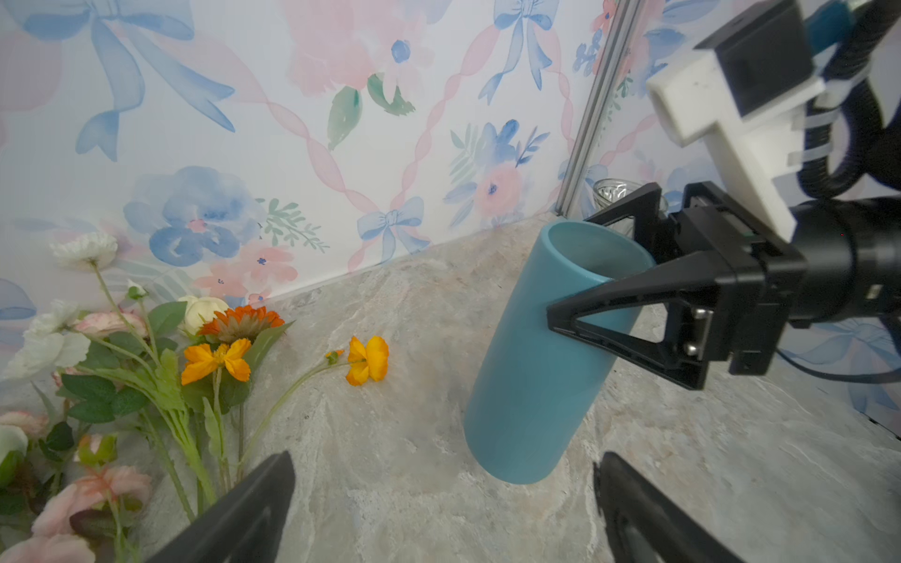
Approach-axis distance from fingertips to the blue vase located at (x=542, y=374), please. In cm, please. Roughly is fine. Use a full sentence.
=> Projected onto the approach axis, the distance from the fingertips to the blue vase located at (x=542, y=374) comes to 10 centimeters.
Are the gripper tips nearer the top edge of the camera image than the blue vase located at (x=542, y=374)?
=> No.
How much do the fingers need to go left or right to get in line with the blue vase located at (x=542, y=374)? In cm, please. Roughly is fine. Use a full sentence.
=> With respect to the gripper tips, the lateral displacement of the blue vase located at (x=542, y=374) is 7 centimeters right.
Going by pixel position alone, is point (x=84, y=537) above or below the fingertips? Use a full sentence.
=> In the picture, point (x=84, y=537) is below the fingertips.
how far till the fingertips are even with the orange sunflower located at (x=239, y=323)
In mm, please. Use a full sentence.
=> The forward distance from the fingertips along the approach axis to the orange sunflower located at (x=239, y=323) is 305 millimeters.
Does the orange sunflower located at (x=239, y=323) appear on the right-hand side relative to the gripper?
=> no
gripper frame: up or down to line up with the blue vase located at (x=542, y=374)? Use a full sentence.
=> In the end effector's frame, the vertical direction toward the blue vase located at (x=542, y=374) is down.
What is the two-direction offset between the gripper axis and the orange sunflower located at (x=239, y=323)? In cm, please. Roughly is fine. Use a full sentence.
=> Aligning the claw with the orange sunflower located at (x=239, y=323) in the end effector's frame takes 27 centimeters left and 14 centimeters down.
